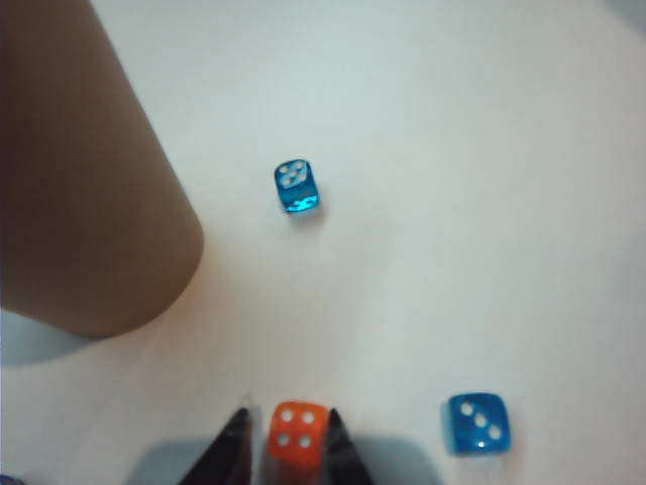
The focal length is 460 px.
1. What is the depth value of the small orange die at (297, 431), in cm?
The depth of the small orange die at (297, 431) is 10.0 centimetres.
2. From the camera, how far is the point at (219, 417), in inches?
From the lens, the point at (219, 417) is about 4.6 inches away.
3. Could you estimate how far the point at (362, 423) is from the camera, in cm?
From the viewpoint of this photo, the point at (362, 423) is 11.0 centimetres away.
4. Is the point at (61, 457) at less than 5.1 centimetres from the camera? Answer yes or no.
no
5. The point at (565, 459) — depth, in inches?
Relative to the camera, the point at (565, 459) sits at a depth of 4.0 inches.
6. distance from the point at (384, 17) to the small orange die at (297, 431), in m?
The straight-line distance between the point at (384, 17) and the small orange die at (297, 431) is 0.160 metres.
